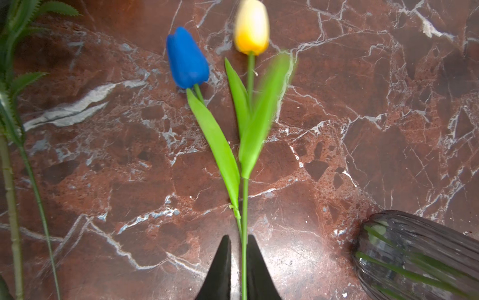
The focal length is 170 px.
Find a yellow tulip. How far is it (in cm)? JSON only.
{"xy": [251, 28], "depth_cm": 16.3}
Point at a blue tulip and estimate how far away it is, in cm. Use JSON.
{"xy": [188, 64], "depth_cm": 14.5}
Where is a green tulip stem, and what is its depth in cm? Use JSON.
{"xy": [245, 179], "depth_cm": 18.0}
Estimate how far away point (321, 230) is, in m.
0.20
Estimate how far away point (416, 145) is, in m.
0.24
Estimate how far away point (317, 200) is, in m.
0.20
